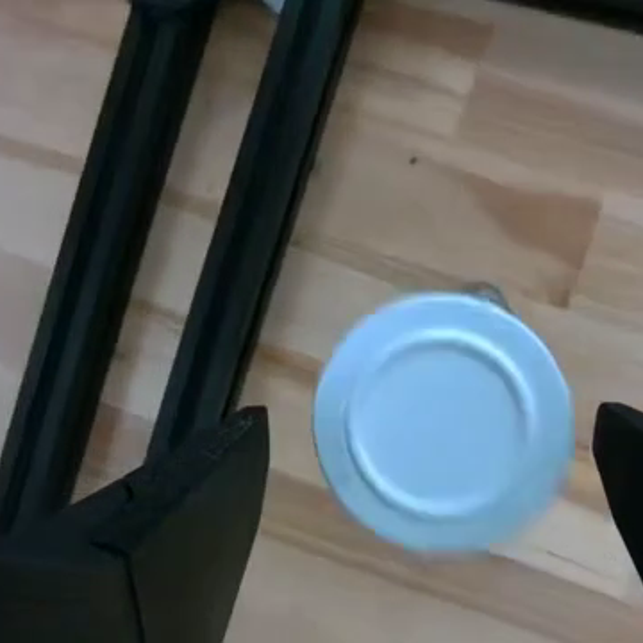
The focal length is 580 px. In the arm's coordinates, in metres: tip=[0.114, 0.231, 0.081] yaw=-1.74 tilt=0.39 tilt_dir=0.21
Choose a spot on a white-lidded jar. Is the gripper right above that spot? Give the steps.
White-lidded jar: at (442, 424)
Spot straight below the gripper: (433, 427)
Gap right in the image ≈ 0.002 m
Gap up in the image ≈ 0.002 m
Image right, in the arm's axes = (cos(yaw), sin(yaw)) = (cos(-1.74), sin(-1.74)) = (-0.168, -0.986)
Image up, in the arm's axes = (-sin(yaw), cos(yaw)) = (0.986, -0.168)
Move = gap right × image right + gap up × image up = 0.002 × (-0.168, -0.986) + 0.002 × (0.986, -0.168) = (0.002, -0.002) m
Target = tip + move = (0.114, 0.231) + (0.002, -0.002) = (0.116, 0.229) m
Length of the move = √(0.002² + (-0.002)²) = 0.003 m
Lined up (within 0.02 m)? 0.003 < 0.02, so yes
